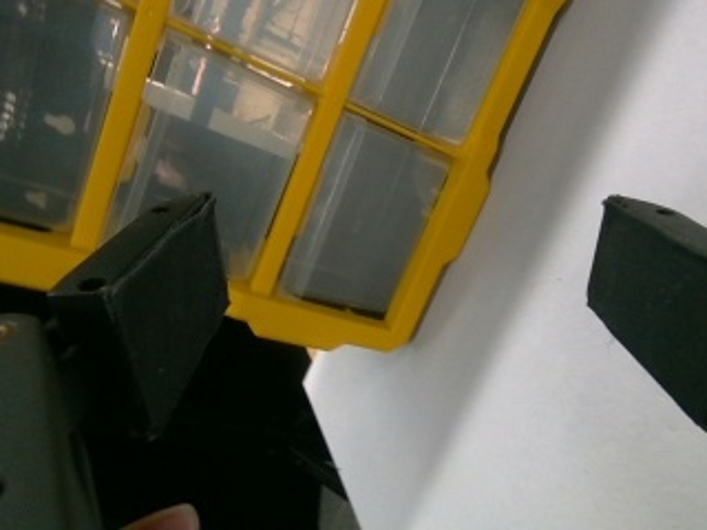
Operator: Is point <283, 155> more than 60 cm from where the picture was taken? True or false?
Robot: false
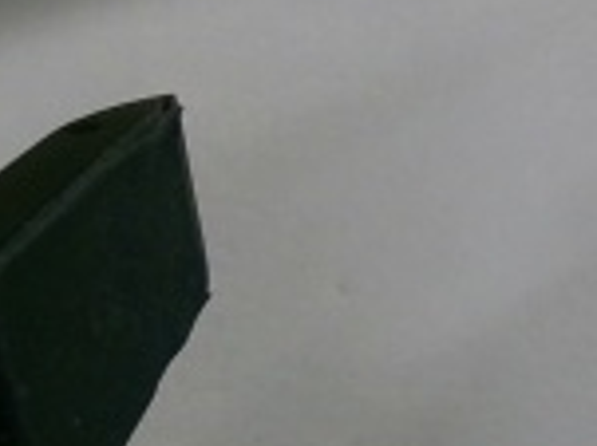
Operator: Is point <413, 400> more than 20 cm from where the picture was taken? True or false?
Robot: false
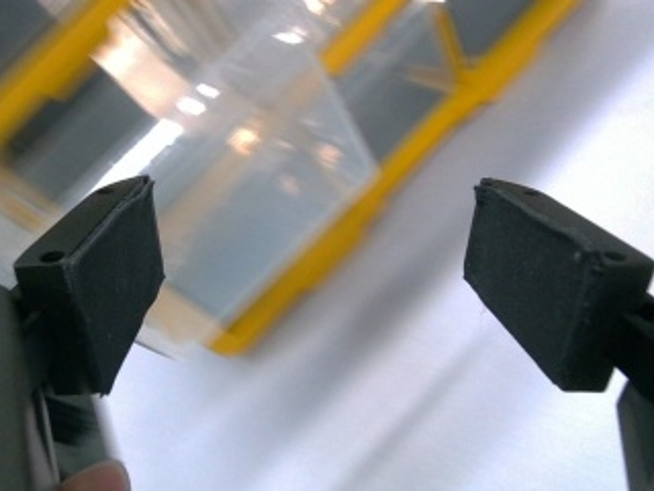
Operator: Is point <127, 311> more than 6.1 cm from where the picture was taken? True or false?
Robot: true
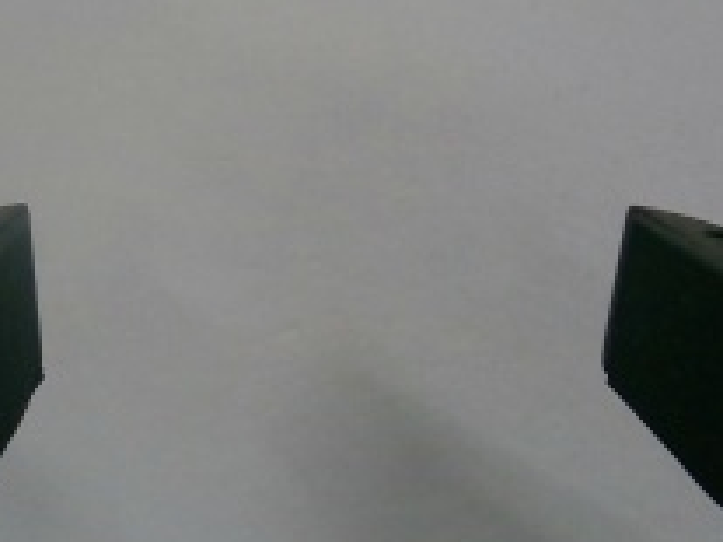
Operator: Is point <721, 298> more than 6 cm from where the picture was taken? True or false?
Robot: true
